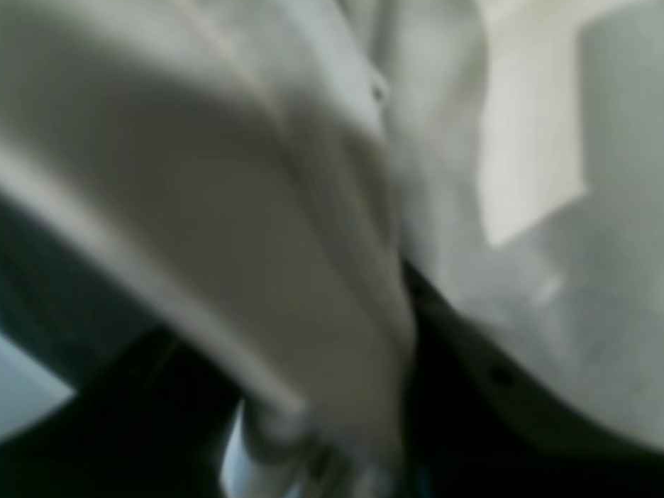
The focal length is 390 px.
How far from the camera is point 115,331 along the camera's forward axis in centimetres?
28.7

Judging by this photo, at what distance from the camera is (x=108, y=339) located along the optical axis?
301 mm

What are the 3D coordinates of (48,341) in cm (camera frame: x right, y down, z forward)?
(-27.7, 9.1, 36.4)

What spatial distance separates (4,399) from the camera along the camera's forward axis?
0.49 metres

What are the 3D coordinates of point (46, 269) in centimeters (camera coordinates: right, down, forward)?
(-21.8, 1.6, 28.5)

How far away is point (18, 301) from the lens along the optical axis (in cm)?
34.7

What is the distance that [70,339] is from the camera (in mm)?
335

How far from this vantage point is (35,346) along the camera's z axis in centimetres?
39.0

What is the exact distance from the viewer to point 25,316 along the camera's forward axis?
0.36 metres

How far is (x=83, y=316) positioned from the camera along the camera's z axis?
299 millimetres

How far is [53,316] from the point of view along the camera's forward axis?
1.065ft
